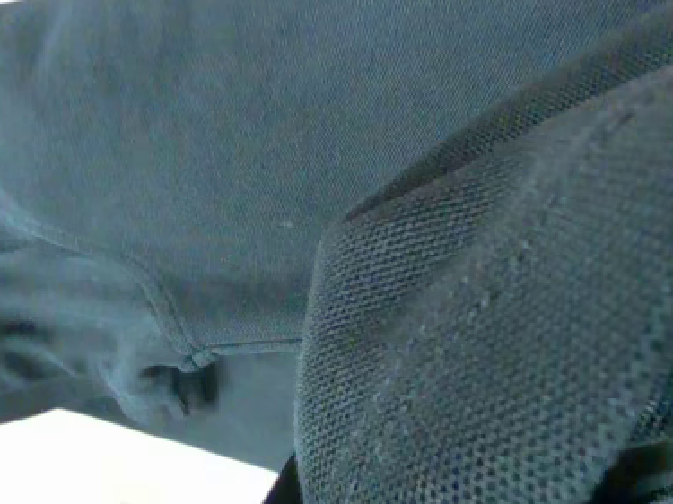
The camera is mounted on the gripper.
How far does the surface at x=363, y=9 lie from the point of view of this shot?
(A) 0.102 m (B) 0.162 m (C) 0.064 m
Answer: (B) 0.162 m
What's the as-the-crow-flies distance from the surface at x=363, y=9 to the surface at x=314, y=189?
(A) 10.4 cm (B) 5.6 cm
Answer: (B) 5.6 cm
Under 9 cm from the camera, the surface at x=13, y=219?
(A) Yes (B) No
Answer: (B) No
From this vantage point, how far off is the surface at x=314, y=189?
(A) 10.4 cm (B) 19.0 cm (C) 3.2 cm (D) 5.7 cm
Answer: (B) 19.0 cm
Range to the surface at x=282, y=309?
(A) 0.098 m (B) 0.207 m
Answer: (B) 0.207 m
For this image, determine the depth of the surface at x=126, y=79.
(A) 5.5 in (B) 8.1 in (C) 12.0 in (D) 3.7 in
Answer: (B) 8.1 in
